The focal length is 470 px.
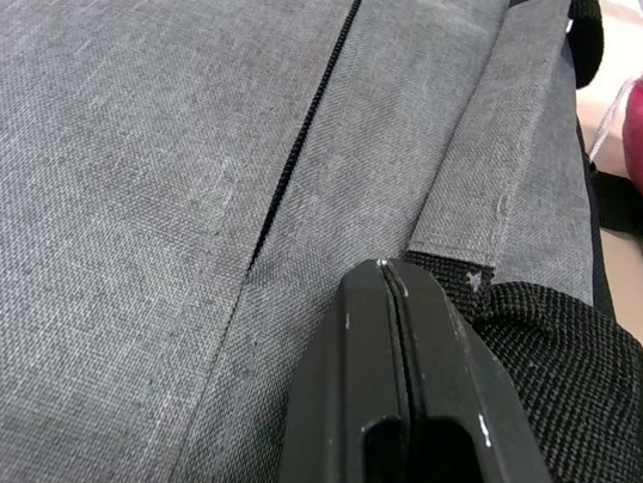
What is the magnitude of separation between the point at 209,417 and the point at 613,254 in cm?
14.9

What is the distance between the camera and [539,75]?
128 millimetres

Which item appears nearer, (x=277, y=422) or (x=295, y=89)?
(x=277, y=422)

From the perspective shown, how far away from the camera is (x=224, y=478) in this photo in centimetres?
7.4

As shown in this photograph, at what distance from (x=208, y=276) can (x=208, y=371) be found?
0.68 inches

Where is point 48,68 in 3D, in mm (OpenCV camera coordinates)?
(-59, -37, 100)

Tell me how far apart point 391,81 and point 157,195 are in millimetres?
72

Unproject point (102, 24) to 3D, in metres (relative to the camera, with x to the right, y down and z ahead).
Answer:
(-0.052, -0.052, 0.110)

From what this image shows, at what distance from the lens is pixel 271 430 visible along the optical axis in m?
0.080

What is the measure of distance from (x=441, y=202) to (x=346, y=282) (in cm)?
4.1

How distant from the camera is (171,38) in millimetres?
113

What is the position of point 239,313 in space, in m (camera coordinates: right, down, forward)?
(-0.015, 0.013, 0.088)

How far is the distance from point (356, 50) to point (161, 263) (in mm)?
81

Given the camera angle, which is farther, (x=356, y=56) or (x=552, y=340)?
(x=356, y=56)

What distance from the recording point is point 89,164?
90 mm

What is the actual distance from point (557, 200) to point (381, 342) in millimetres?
81

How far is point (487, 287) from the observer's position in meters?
0.094

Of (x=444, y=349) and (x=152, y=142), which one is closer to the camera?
(x=444, y=349)

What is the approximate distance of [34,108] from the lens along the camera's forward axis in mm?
94

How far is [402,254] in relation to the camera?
10.5 centimetres

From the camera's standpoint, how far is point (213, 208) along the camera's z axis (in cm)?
9.4
